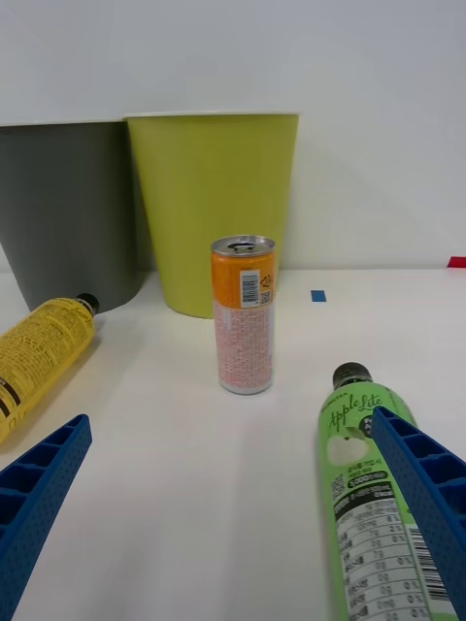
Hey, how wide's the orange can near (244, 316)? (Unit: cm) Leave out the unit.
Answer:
4.9
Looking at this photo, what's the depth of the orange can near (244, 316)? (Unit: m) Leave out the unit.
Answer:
0.303
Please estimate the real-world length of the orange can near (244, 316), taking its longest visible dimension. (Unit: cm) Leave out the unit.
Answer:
13.8
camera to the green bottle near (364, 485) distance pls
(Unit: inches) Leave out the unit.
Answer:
7.4
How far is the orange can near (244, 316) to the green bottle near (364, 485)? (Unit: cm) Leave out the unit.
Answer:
15.3
